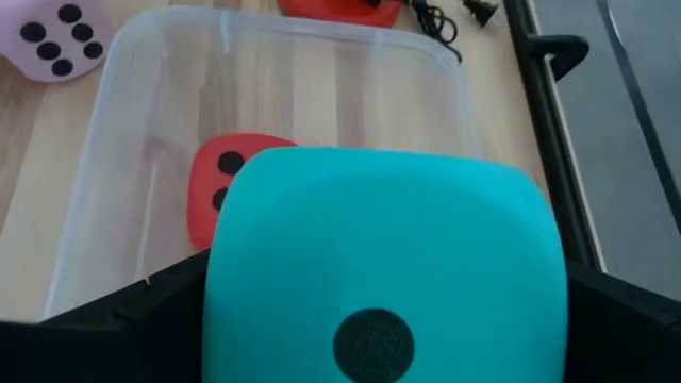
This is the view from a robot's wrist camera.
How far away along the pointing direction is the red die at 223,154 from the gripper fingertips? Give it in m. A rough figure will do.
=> 0.12 m
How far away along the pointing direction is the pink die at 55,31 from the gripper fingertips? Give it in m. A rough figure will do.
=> 0.20 m
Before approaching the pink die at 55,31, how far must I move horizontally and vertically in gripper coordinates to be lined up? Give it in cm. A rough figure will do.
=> 23 cm to the left, then 8 cm up
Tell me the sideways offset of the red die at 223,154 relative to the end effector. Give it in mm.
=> 87 mm to the left
